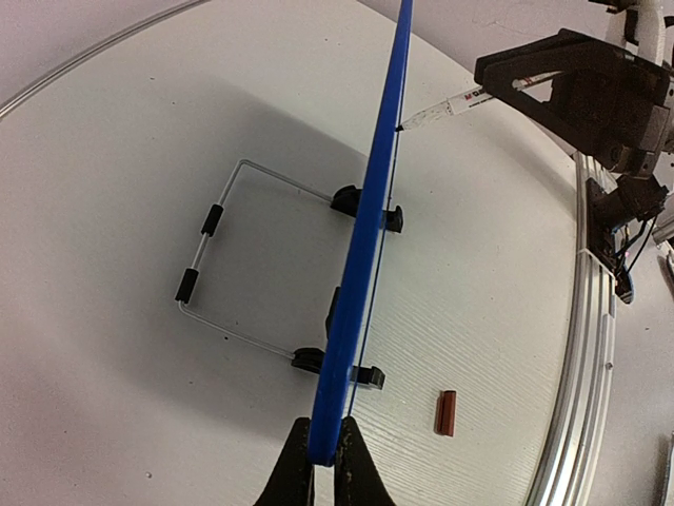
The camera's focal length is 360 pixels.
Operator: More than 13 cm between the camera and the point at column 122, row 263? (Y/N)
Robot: Y
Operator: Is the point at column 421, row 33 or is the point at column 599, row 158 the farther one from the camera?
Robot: The point at column 421, row 33 lies farther out.
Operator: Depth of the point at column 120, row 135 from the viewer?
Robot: It's roughly 31.5 cm from the lens.
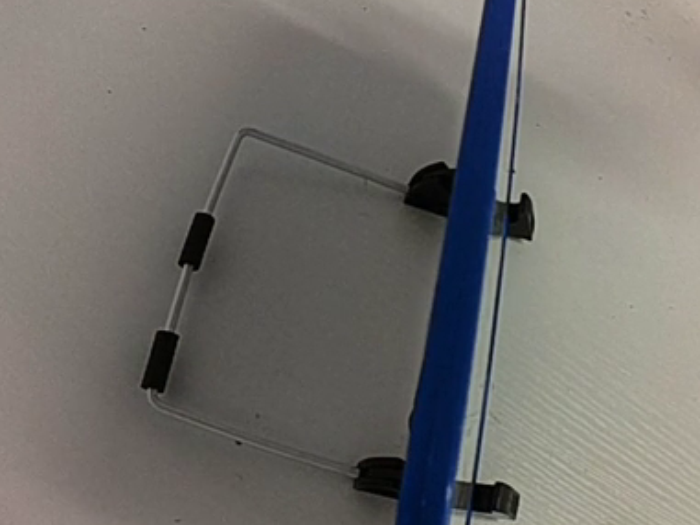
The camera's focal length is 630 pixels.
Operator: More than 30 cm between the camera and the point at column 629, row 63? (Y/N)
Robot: Y
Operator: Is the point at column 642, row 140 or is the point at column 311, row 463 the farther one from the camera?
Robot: The point at column 642, row 140 lies farther out.
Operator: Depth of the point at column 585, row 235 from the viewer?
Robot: It's roughly 35.9 cm from the lens.
